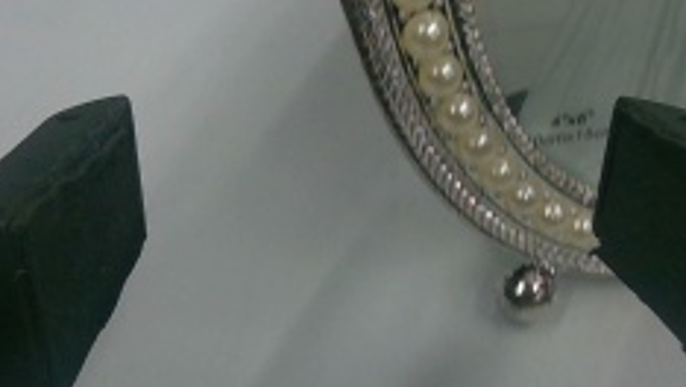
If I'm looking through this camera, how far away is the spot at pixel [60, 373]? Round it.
8 cm

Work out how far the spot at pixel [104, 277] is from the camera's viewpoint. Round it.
9 cm

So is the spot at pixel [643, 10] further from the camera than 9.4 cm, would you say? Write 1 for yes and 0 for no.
1

